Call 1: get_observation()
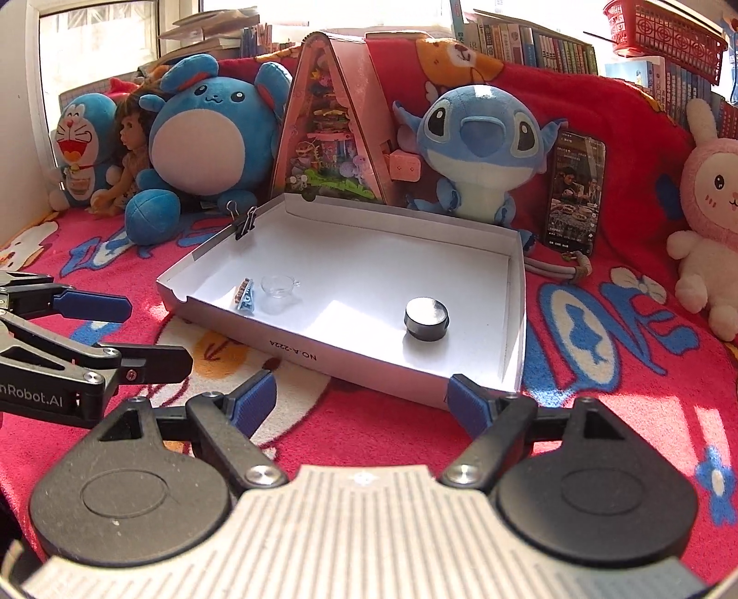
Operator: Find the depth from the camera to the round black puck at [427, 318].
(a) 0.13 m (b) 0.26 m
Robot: b
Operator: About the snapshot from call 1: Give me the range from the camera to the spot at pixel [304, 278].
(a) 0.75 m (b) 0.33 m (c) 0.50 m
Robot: b
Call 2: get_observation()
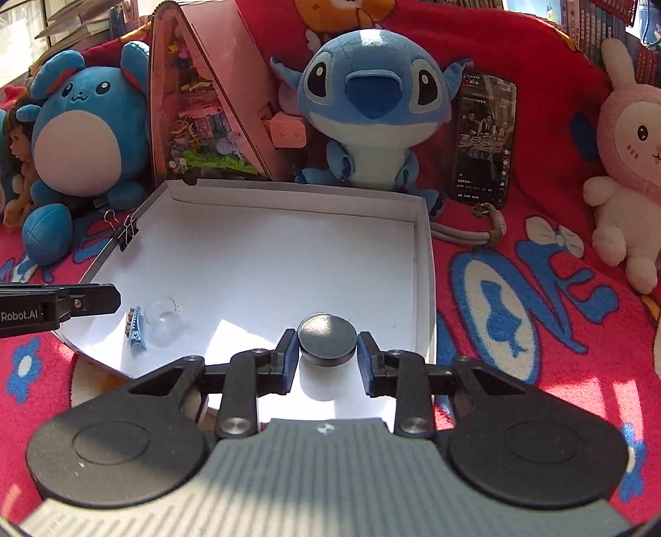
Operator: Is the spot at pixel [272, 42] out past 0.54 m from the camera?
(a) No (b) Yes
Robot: a
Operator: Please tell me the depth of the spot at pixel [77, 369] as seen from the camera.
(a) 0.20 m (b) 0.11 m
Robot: a
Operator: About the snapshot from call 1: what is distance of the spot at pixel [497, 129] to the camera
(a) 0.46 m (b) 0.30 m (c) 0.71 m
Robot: b
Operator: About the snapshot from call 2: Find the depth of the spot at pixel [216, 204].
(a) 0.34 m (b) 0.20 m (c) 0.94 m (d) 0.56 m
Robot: a
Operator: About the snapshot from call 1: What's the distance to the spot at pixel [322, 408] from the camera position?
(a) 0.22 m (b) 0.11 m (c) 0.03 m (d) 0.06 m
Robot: a
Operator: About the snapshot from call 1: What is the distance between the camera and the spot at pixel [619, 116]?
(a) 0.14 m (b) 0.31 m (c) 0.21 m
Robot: b
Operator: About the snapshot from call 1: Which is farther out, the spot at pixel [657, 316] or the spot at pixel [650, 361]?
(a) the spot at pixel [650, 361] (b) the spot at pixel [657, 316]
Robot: b
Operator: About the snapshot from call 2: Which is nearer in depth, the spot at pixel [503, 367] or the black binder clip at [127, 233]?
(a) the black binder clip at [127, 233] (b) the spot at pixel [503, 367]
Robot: b
